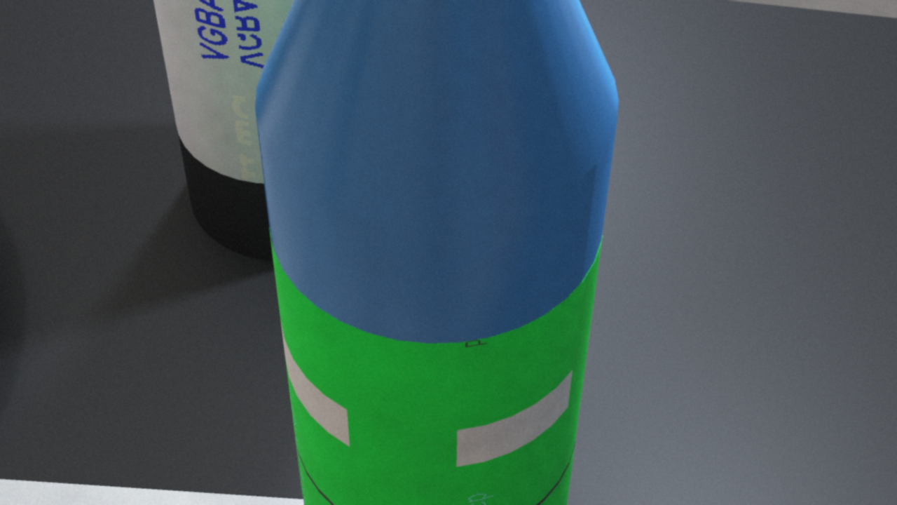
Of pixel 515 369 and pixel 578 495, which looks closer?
pixel 515 369

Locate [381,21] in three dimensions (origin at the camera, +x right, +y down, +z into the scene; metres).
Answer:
(-0.012, -0.042, 0.257)

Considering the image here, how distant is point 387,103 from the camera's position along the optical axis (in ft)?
0.861

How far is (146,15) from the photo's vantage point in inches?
24.01

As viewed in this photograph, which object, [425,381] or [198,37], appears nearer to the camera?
[425,381]

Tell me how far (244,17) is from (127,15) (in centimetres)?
19.5

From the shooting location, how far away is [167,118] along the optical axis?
566 millimetres

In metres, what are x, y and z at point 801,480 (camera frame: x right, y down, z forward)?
(0.113, 0.073, 0.454)

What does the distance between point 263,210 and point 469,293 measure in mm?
221

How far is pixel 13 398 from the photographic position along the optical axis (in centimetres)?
47.3

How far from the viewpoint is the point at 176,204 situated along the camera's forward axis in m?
0.534

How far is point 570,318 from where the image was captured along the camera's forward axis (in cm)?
31.5

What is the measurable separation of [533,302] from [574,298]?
0.016 meters

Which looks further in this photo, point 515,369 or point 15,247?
point 15,247

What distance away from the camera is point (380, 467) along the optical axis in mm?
337

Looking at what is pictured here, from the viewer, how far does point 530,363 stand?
0.313 metres

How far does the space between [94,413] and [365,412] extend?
178mm

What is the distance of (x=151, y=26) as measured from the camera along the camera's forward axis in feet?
1.984

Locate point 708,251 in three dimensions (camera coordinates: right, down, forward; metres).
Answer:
(0.095, 0.000, 0.521)

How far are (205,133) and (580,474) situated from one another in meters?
0.169

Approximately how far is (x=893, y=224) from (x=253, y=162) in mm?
239

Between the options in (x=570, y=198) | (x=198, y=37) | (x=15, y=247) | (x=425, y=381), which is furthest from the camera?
(x=15, y=247)

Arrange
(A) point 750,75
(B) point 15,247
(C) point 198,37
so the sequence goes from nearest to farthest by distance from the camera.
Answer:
1. (C) point 198,37
2. (B) point 15,247
3. (A) point 750,75
